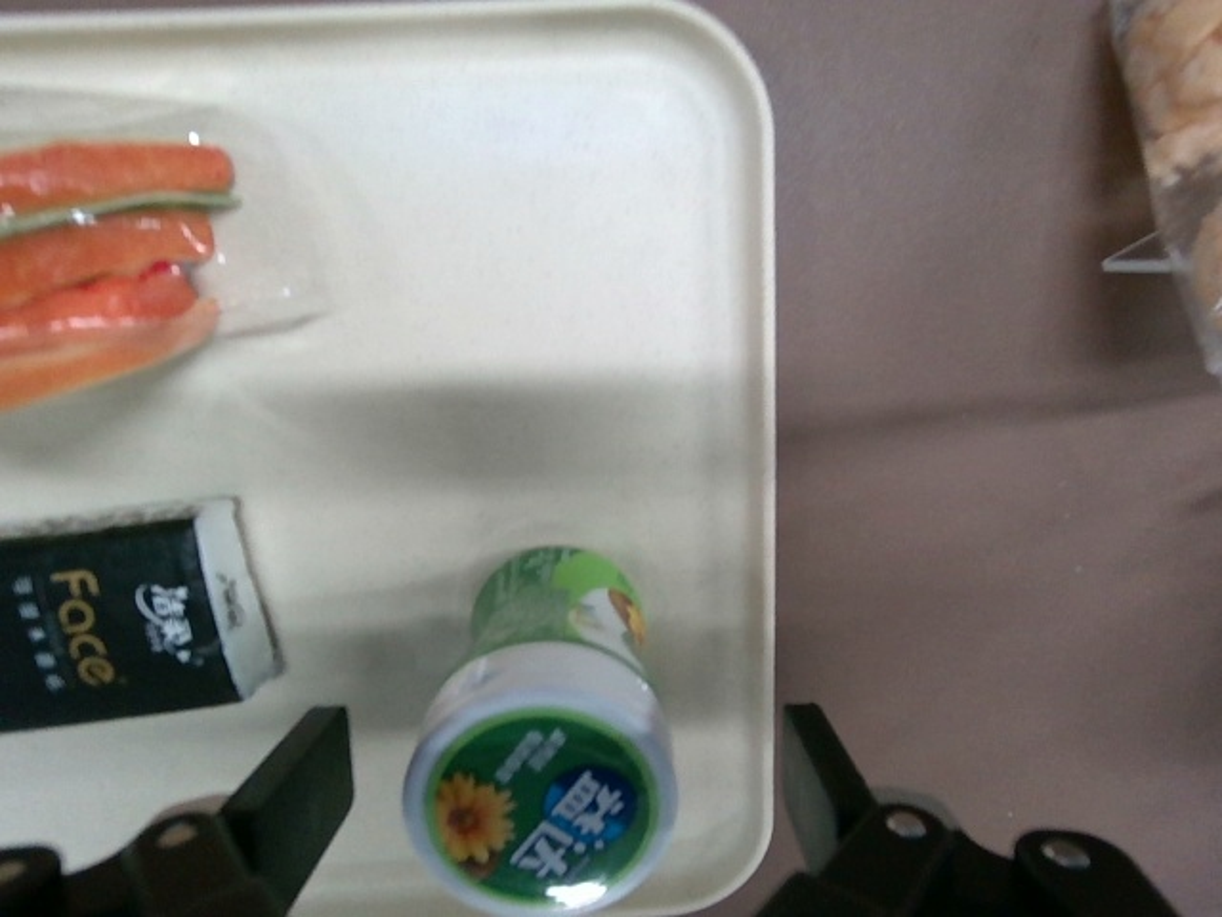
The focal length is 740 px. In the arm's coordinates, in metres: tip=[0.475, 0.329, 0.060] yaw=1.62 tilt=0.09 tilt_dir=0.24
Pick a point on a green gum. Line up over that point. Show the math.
Green gum: pixel (548, 757)
Going straight down, the gripper lands at: (573, 712)
Offset right in the picture ~ -0.004 m
Offset up in the picture ~ 0.000 m
Picture right, in the arm's axes = (cos(yaw), sin(yaw)) = (cos(1.62), sin(1.62)) = (-0.049, 0.999)
Picture up, in the arm's axes = (-sin(yaw), cos(yaw)) = (-0.999, -0.049)
Move = offset right * picture right + offset up * picture up = -0.004 * (-0.049, 0.999) + 0.000 * (-0.999, -0.049) = (0.000, -0.004) m
New position = tip + move = (0.475, 0.329) + (0.000, -0.004) = (0.475, 0.325) m
Length of the move = sqrt(0.000**2 + (-0.004)**2) = 0.004 m
Lined up already (within 0.02 m)? 0.004 < 0.02, so yes
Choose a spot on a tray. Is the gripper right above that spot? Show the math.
Tray: pixel (573, 230)
Going straight down, the gripper lands at: (573, 712)
Offset right in the picture ~ 0.001 m
Offset up in the picture ~ 0.103 m
Picture right, in the arm's axes = (cos(yaw), sin(yaw)) = (cos(1.62), sin(1.62)) = (-0.049, 0.999)
Picture up, in the arm's axes = (-sin(yaw), cos(yaw)) = (-0.999, -0.049)
Move = offset right * picture right + offset up * picture up = 0.001 * (-0.049, 0.999) + 0.103 * (-0.999, -0.049) = (-0.103, -0.004) m
New position = tip + move = (0.475, 0.329) + (-0.103, -0.004) = (0.372, 0.325) m
Length of the move = sqrt((-0.103)**2 + (-0.004)**2) = 0.103 m
Lined up (within 0.02 m)? 0.103 >= 0.02, so no
